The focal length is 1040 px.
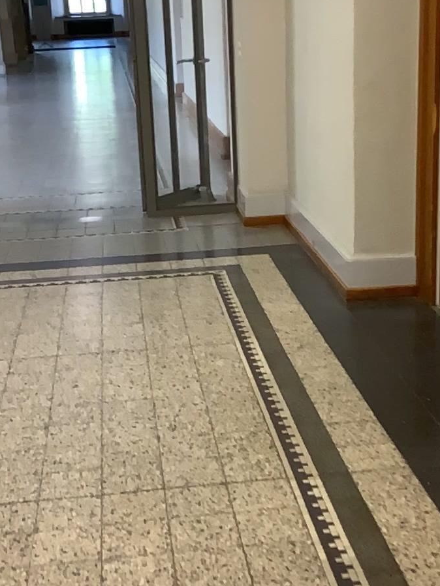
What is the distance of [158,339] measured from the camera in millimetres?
4784

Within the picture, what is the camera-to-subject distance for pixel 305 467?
3471mm

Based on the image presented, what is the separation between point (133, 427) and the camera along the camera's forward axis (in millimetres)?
3849

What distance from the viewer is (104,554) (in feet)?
9.73

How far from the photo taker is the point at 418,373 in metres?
4.20

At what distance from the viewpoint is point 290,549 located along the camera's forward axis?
295 cm

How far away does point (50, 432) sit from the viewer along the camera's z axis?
12.5ft
